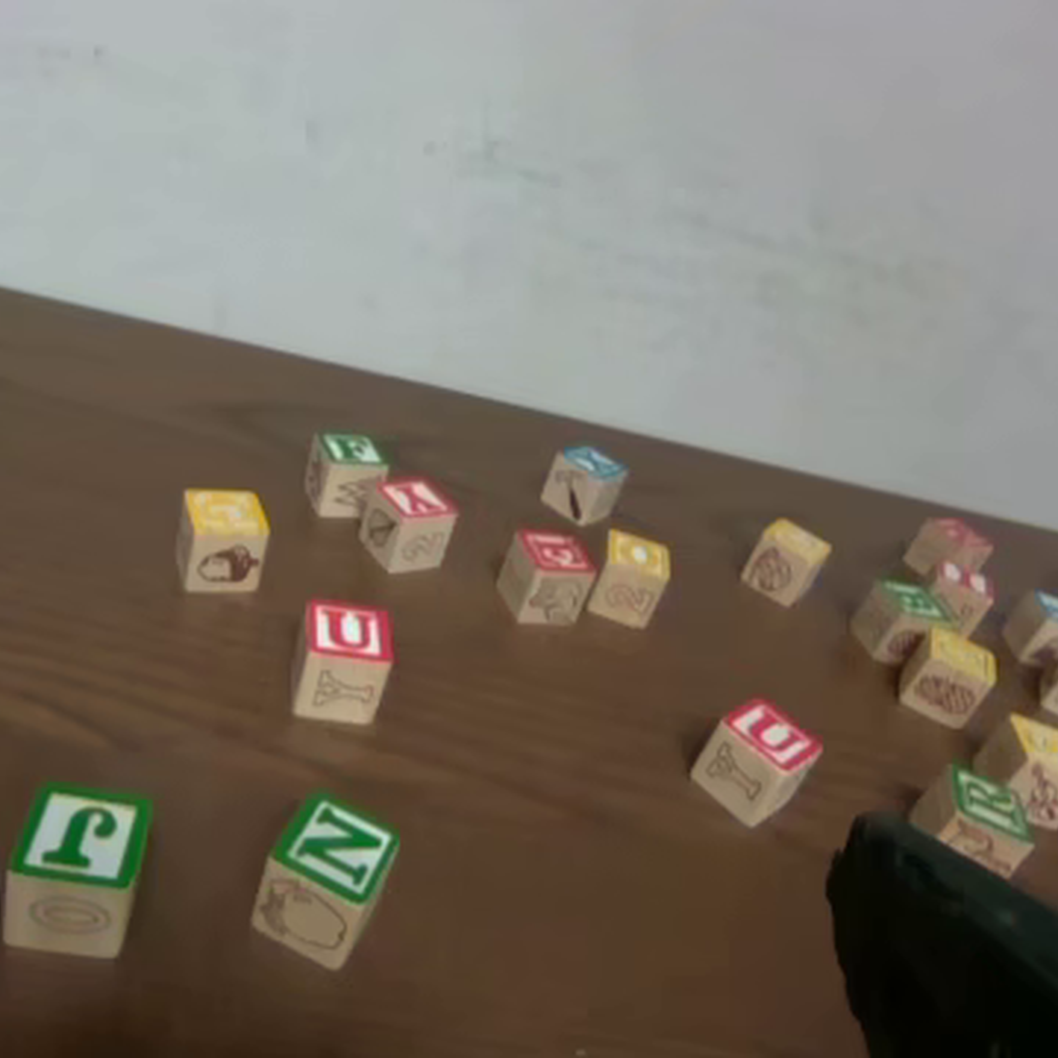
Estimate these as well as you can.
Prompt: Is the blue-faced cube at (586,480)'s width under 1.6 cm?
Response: no

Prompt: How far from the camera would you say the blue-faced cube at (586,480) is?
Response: 50.4 cm

